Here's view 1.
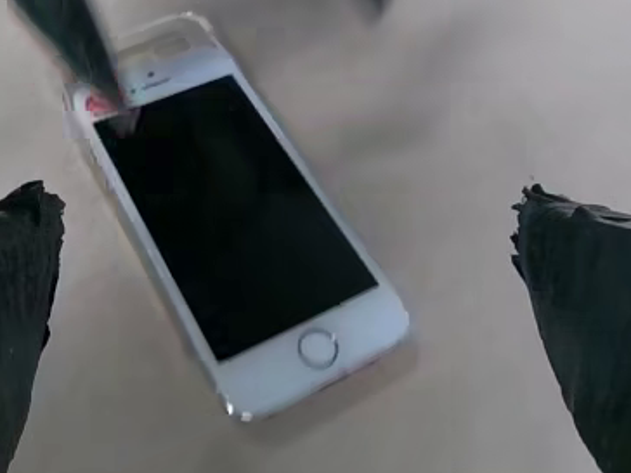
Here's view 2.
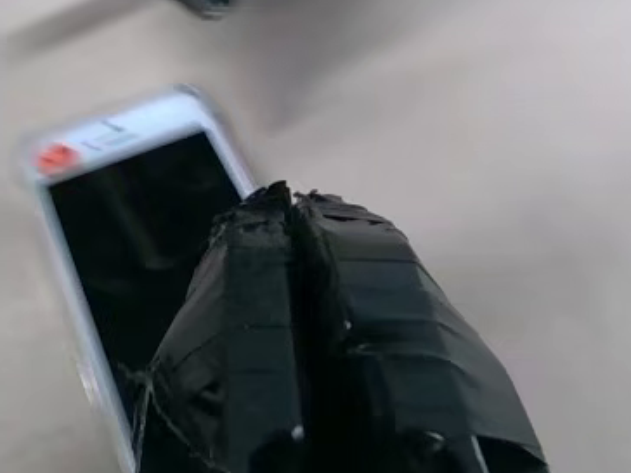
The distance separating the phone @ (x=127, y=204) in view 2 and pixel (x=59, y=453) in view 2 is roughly 68 mm.
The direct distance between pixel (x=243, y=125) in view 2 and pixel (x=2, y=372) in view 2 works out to 100 mm.
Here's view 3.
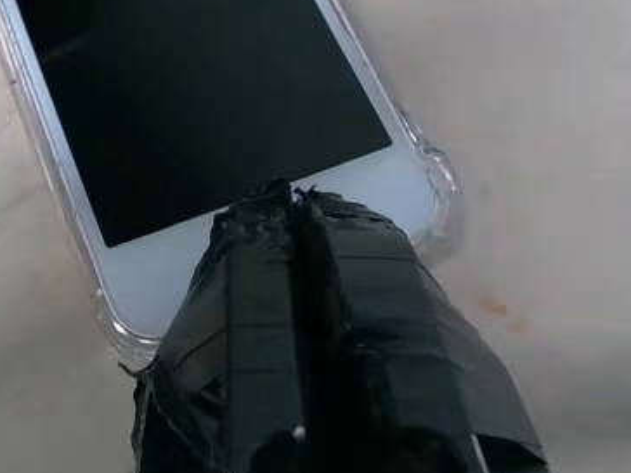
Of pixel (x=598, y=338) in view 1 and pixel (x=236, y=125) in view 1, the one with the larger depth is pixel (x=236, y=125) in view 1.
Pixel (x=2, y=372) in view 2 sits 171 mm from the camera.
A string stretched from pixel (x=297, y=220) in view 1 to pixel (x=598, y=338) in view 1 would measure 130 mm.
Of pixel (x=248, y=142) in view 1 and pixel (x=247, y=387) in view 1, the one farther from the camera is pixel (x=248, y=142) in view 1.
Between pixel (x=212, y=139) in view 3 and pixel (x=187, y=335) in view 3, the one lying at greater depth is pixel (x=212, y=139) in view 3.
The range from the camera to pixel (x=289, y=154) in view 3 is 110 mm.
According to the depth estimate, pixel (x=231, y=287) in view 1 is 197 mm from the camera.
